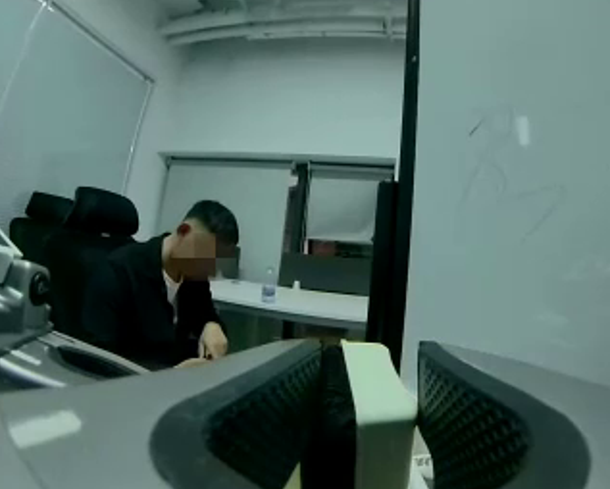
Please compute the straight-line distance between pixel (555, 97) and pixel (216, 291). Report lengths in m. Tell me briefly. Straight-line distance, pixel (555, 97) to pixel (216, 291): 1.782 m.
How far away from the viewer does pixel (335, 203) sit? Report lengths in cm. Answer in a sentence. The camera is separated from pixel (335, 203) by 236.3 cm.
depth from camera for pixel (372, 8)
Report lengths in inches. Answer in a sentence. Looking through the camera, pixel (372, 8) is about 65.7 in away.
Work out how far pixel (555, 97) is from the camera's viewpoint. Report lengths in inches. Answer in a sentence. Seen from the camera, pixel (555, 97) lies at a depth of 3.7 in.
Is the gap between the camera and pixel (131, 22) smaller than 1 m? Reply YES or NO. NO
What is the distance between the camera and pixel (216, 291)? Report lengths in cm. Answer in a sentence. Pixel (216, 291) lies at roughly 172.5 cm from the camera.
